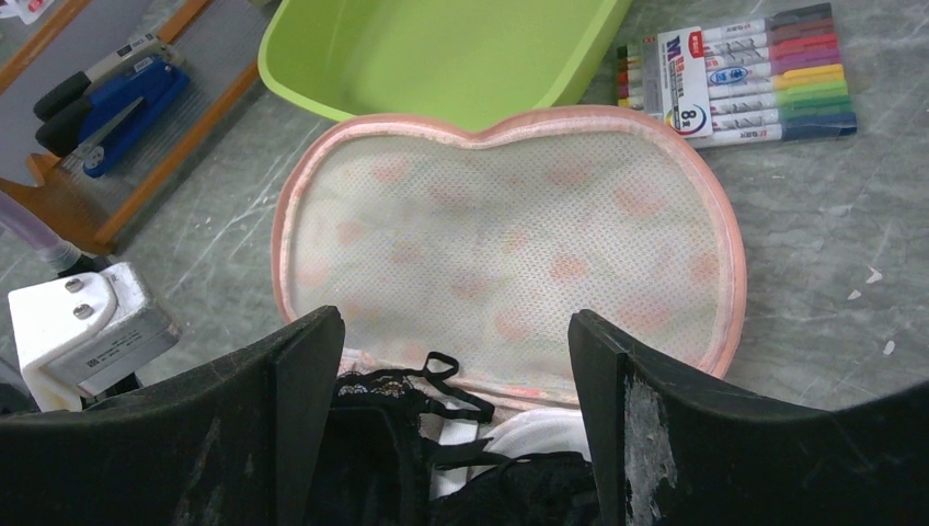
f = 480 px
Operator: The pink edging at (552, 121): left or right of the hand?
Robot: The answer is right.
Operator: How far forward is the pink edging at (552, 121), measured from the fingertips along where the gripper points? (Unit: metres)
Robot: 0.153 m ahead.
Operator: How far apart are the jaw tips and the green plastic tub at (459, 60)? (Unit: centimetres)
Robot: The green plastic tub at (459, 60) is 33.2 cm away.
